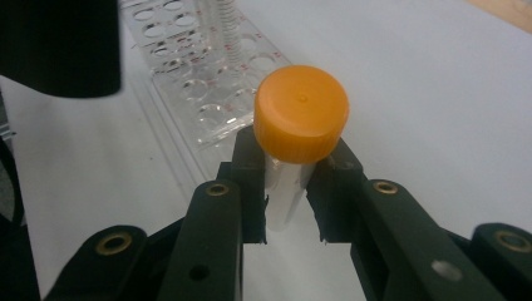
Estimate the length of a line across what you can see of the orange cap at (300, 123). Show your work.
Actual size ≈ 2.4 cm
Endpoints: (298, 162), (303, 67)
Size in the image = √((303 - 298)² + (162 - 67)²) = 95 px
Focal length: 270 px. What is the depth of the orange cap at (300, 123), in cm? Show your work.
Depth = focal length × actual size / size in the image = 270 × 2.4 / 95 = 6.8 cm
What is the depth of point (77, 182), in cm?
21.0
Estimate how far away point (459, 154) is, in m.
0.218
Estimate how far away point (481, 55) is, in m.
0.279
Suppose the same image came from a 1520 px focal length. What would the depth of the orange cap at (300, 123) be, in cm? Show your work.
Depth = focal length × actual size / size in the image = 1520 × 2.4 / 95 = 38.4 cm
